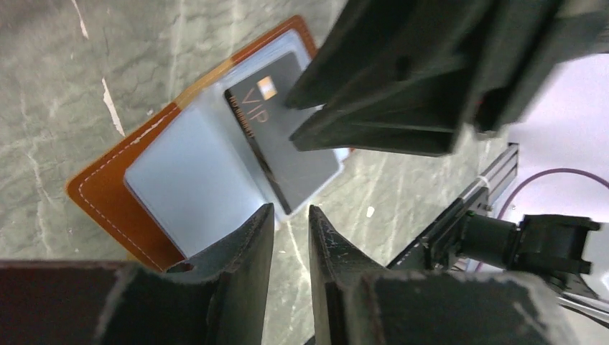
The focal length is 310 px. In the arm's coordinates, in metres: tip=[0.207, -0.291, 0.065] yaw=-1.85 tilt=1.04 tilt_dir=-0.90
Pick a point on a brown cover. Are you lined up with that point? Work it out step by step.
Brown cover: pixel (95, 190)
Spot straight below the gripper: (246, 199)
Error right in the image ~ -0.071 m
Error up in the image ~ 0.012 m
Image right, in the arm's axes = (cos(yaw), sin(yaw)) = (cos(-1.85), sin(-1.85)) = (-0.276, -0.961)
Image up, in the arm's axes = (-sin(yaw), cos(yaw)) = (0.961, -0.276)
Move = error right * image right + error up * image up = -0.071 * (-0.276, -0.961) + 0.012 * (0.961, -0.276) = (0.031, 0.065) m
New position = tip + move = (0.207, -0.291) + (0.031, 0.065) = (0.238, -0.226) m
Distance to move = sqrt(0.031**2 + 0.065**2) = 0.072 m
Lined up (within 0.02 m)? 0.072 >= 0.02, so no
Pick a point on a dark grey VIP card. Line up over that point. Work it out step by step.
Dark grey VIP card: pixel (299, 170)
Spot straight below the gripper: (246, 199)
Error right in the image ~ 0.038 m
Error up in the image ~ 0.014 m
Image right, in the arm's axes = (cos(yaw), sin(yaw)) = (cos(-1.85), sin(-1.85)) = (-0.276, -0.961)
Image up, in the arm's axes = (-sin(yaw), cos(yaw)) = (0.961, -0.276)
Move = error right * image right + error up * image up = 0.038 * (-0.276, -0.961) + 0.014 * (0.961, -0.276) = (0.003, -0.040) m
New position = tip + move = (0.207, -0.291) + (0.003, -0.040) = (0.210, -0.331) m
Distance to move = sqrt(0.003**2 + (-0.040)**2) = 0.040 m
Lined up to begin with (within 0.02 m)? 0.040 >= 0.02, so no
